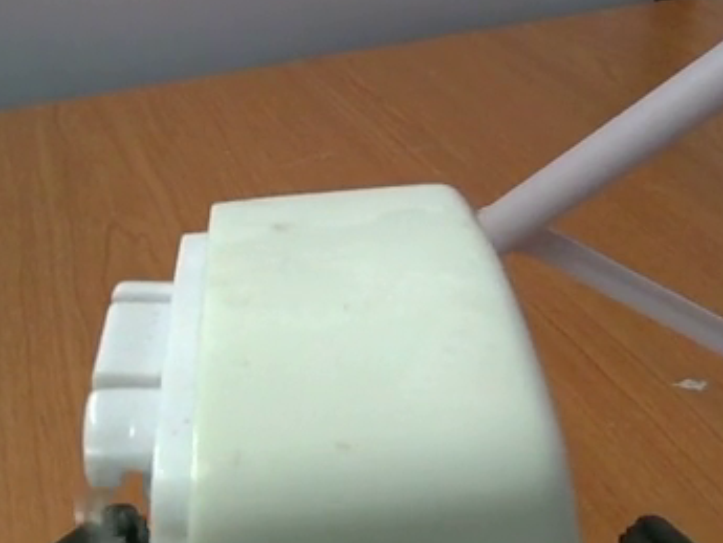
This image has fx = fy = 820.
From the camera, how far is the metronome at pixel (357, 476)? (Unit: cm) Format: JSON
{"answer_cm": 5.7}
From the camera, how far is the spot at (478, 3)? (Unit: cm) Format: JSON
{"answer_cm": 76.6}
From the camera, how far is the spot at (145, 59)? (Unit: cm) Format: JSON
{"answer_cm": 68.3}
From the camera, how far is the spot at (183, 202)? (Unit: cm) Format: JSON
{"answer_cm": 47.5}
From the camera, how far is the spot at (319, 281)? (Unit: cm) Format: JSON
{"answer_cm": 7.2}
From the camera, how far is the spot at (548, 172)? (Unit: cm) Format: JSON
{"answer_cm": 20.7}
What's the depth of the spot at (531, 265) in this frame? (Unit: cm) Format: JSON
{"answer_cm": 41.0}
